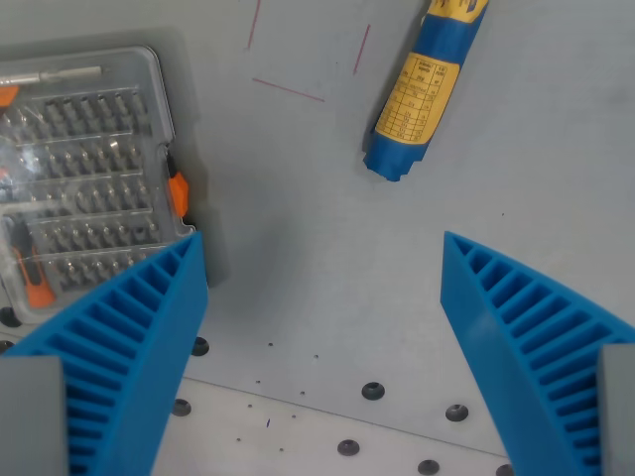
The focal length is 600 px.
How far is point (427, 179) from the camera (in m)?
0.392
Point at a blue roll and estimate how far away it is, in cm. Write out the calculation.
Pixel: (422, 94)
Opposite edges: (400, 73), (451, 95)
Apparent size = √((451 - 400)² + (95 - 73)²) = 56 px
Physical size ≈ 3.2 cm
Distance = focal length · physical size / apparent size = 600 · 3.2 / 56 = 34.3 cm
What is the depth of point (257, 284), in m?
0.426
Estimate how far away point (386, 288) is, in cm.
42.7
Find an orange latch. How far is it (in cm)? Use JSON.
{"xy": [178, 193], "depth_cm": 38.0}
